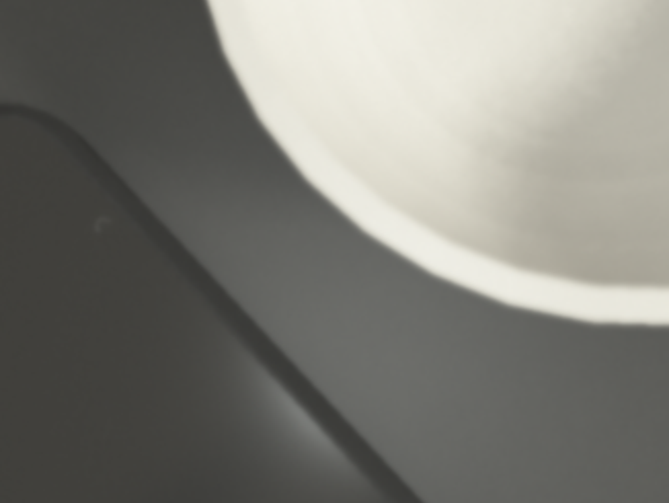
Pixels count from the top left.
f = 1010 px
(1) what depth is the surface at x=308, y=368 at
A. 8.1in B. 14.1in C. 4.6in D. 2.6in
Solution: C
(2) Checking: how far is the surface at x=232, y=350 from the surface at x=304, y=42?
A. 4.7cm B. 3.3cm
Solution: B
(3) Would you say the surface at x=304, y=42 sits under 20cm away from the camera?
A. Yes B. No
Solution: A
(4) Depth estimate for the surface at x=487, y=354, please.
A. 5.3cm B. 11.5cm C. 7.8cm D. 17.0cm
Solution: B
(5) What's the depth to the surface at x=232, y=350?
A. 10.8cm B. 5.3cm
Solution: A
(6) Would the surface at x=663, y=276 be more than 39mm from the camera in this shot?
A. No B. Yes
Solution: B
